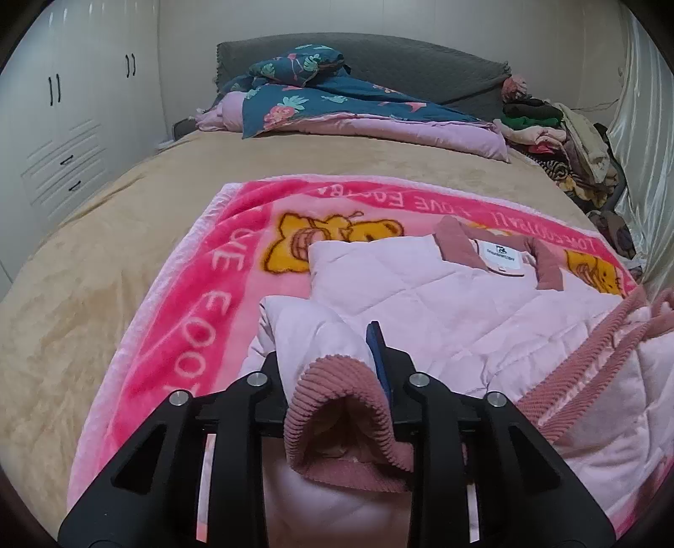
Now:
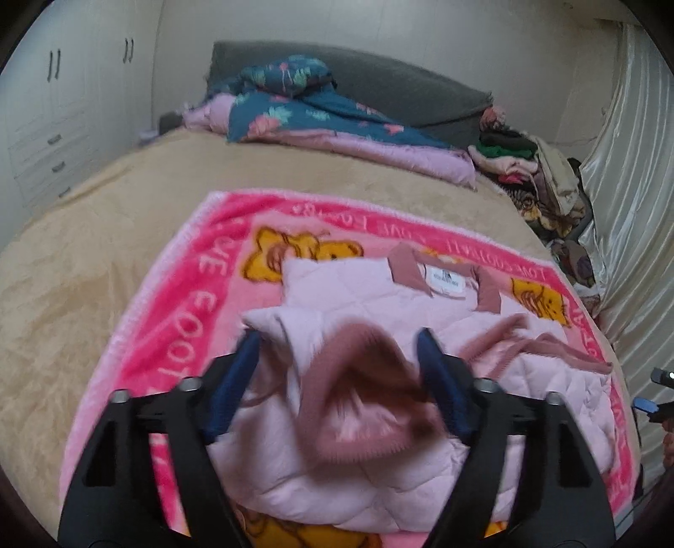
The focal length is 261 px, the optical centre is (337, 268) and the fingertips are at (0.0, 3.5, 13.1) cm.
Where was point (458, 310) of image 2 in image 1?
[525, 289]
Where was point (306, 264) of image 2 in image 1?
[336, 246]
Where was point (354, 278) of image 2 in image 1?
[399, 260]
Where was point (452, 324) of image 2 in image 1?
[522, 308]
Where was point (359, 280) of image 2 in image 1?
[404, 261]
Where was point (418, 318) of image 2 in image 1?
[484, 302]
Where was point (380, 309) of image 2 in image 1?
[437, 296]
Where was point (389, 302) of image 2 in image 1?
[446, 285]
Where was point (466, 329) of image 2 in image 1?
[542, 312]
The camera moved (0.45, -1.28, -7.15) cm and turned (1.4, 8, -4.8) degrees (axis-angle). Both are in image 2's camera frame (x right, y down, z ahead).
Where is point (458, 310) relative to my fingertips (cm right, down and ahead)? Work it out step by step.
In image 1: (525, 289)
Lens distortion: too large to triangulate
Estimated depth ≈ 33.0 cm
Right of the camera ≈ 16.9 cm
Down from the camera ≈ 5.8 cm
Offset = (right, down, depth) - fingertips = (16.9, 5.8, 33.0) - (0.0, 3.5, 13.1) = (16.9, 2.3, 19.9) cm
Between the fingers? no
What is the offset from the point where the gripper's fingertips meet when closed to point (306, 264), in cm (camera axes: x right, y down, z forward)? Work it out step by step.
In image 1: (336, 246)
Lens distortion: small
With the camera's turn undone = (336, 246) rotated by (-1.4, -8, 4.8) degrees = (301, 251)
Disparity in y = 251 - 264 = -13 px
Pixels from centre = 251 - 268 = -17 px
Depth = (focal length * move down - pixels from centre * move ahead) / disparity = (261 * (-1.28) - (-17) * (-7.15)) / (-13) = (-334.08 - 121.55) / (-13) = -455.63 / (-13) = 35.0 cm
Right of the camera = (x - centre x) * depth / focal length = (306 - 337) * 35.0 / 261 = -4.2 cm
Down from the camera = (y - centre y) * depth / focal length = (264 - 268) * 35.0 / 261 = -0.5 cm
Offset = (right, down, depth) - fingertips = (-4.2, -0.5, 35.0) - (0.0, 3.5, 13.1) = (-4.2, -4.0, 21.9) cm
Between the fingers? no
